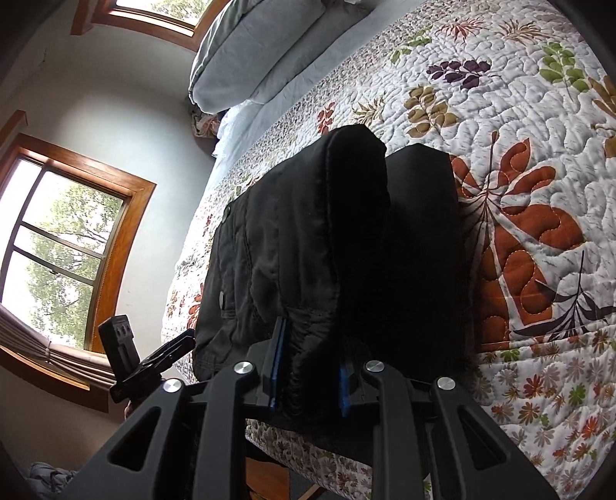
- the point at (490,143) camera range: 13.1 cm
- the point at (393,138) distance from lens: 22.6 cm
- the point at (401,320) distance from the point at (251,63): 94.3 cm
- spatial distance the point at (490,143) to the point at (197,74): 109.0 cm
- 3D distance between the point at (323,357) and the point at (393,138): 23.8 cm
- depth offset the point at (197,74) relative to the point at (323,357): 59.5 cm
- sensor-to-point at (202,256) distance: 71.2 cm
- the point at (401,320) z distance from camera: 11.8 cm
